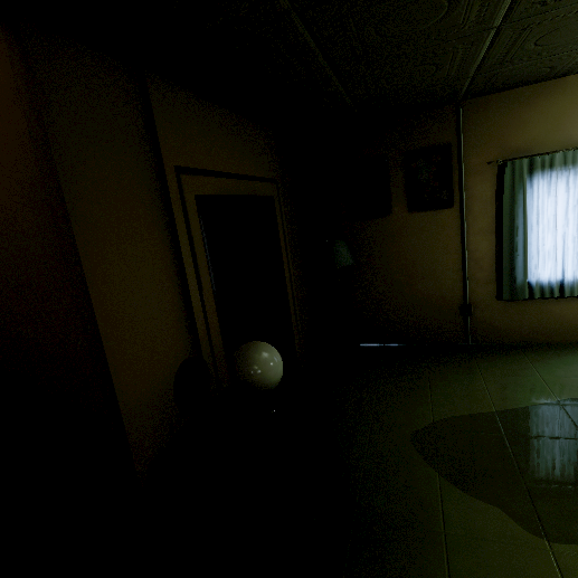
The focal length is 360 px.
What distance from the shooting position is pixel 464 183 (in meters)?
4.20

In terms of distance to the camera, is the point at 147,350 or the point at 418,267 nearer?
the point at 147,350

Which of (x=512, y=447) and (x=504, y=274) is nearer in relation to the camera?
(x=512, y=447)

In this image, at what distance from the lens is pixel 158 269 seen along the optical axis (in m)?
1.98

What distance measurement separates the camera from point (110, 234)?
167 centimetres

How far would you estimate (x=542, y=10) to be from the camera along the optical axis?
216cm

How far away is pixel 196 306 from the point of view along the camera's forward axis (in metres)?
2.24

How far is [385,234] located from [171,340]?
10.9 feet

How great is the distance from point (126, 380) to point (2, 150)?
1.16 metres

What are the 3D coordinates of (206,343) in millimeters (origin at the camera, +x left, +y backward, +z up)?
(550, -2315, -361)

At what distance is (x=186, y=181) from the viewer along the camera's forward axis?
2240 mm

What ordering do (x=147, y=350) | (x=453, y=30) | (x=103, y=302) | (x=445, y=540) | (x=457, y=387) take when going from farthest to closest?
1. (x=457, y=387)
2. (x=453, y=30)
3. (x=445, y=540)
4. (x=147, y=350)
5. (x=103, y=302)

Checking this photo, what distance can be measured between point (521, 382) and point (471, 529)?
6.37 feet

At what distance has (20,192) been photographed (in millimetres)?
1528

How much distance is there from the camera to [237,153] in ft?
9.72

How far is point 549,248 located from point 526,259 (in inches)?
9.5

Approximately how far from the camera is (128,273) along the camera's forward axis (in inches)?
69.4

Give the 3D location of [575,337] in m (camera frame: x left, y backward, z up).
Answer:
(-3.23, -4.23, -0.55)

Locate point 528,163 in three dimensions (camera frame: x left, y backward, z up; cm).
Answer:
(-251, -395, 132)

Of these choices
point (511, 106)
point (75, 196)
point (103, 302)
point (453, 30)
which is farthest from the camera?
point (511, 106)

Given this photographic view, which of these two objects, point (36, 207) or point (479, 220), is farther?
point (479, 220)

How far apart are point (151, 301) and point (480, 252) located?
3.85 meters

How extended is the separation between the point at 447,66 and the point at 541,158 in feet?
5.92
